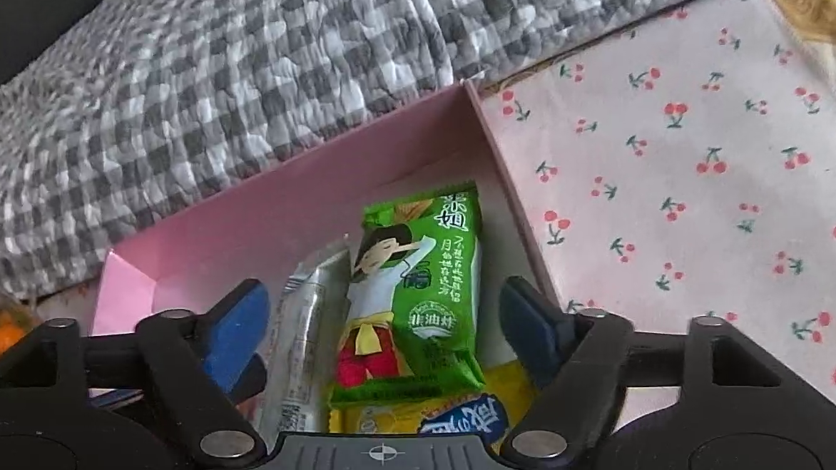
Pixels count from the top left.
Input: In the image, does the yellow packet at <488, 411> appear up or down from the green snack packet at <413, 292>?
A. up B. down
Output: B.
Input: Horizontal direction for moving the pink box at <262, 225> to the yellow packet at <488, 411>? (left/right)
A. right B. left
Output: A.
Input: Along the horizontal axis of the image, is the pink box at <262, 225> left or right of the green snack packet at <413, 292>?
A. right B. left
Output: B.
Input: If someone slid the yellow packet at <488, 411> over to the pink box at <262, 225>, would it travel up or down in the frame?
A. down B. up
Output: B.
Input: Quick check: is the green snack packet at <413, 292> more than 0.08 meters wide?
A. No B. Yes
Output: A.
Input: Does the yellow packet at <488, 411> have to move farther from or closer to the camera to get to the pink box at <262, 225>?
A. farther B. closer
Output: A.
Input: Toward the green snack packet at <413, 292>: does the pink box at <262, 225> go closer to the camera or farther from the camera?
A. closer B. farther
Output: A.
